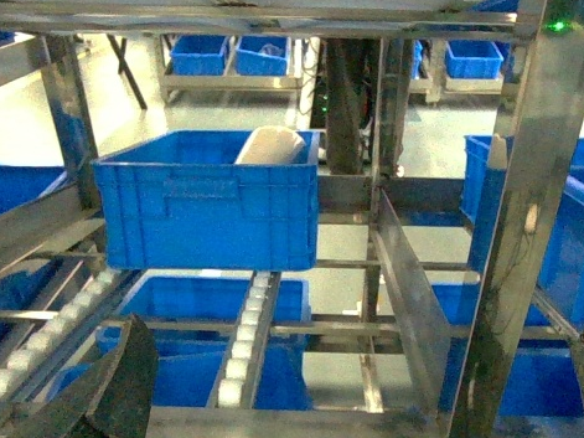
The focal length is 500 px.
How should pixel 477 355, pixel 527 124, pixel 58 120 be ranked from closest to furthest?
pixel 527 124 → pixel 477 355 → pixel 58 120

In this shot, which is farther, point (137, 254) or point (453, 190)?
point (453, 190)

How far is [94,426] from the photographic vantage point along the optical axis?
8.0 centimetres

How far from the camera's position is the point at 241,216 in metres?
0.72

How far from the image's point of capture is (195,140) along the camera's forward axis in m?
1.08

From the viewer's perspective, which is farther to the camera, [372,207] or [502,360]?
[372,207]

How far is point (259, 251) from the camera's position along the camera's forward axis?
2.427ft

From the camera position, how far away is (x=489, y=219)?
32.3 cm

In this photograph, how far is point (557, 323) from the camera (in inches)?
24.72

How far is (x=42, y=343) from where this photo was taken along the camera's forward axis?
58.5cm

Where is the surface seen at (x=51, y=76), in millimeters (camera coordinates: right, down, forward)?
(-465, -277, 1010)

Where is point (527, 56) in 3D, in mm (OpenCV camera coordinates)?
(127, -88, 265)

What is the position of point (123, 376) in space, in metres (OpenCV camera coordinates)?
(-0.029, 0.027, 0.087)

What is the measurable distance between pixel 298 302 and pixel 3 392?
793mm

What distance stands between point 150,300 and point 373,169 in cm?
64.6

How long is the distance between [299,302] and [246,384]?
0.72m

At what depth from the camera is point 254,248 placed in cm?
73.9

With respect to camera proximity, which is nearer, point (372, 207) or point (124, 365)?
point (124, 365)

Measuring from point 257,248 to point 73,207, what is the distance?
531 millimetres

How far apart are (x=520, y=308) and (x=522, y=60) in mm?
170

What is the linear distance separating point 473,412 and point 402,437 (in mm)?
73

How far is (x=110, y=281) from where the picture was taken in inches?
29.52

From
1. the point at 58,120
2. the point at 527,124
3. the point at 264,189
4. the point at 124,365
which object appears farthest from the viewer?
the point at 58,120
